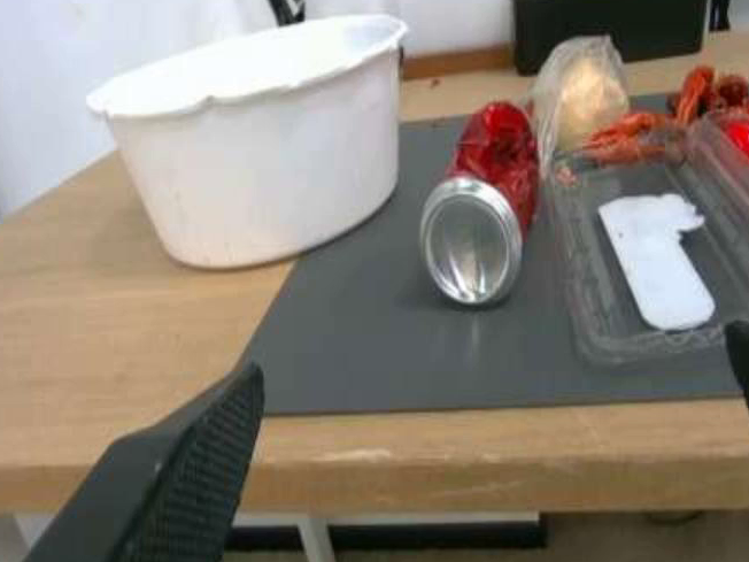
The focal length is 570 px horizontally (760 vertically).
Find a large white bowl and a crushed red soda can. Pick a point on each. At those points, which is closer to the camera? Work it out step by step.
Large white bowl: at (256, 139), depth ≈ 34.6 cm
Crushed red soda can: at (480, 217), depth ≈ 29.0 cm
Compare the depths: 29.0 < 34.6
Closer to the camera: crushed red soda can
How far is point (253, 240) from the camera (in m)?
0.38
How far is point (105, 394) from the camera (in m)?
0.30
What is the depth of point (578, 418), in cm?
24.0
